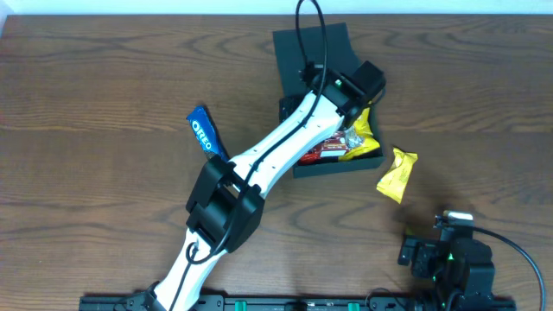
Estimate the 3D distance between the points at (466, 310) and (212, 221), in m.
0.39
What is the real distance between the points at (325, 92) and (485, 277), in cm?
34.3
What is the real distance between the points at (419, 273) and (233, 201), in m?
0.38
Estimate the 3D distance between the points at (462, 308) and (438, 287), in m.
0.07
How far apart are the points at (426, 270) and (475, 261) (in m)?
0.16
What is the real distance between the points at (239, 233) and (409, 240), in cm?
35.4
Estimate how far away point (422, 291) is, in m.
0.70
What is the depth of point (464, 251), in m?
0.58
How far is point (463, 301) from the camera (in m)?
0.57
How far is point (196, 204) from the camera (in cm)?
53.7
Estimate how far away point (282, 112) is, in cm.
75.7
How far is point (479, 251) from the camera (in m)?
0.58
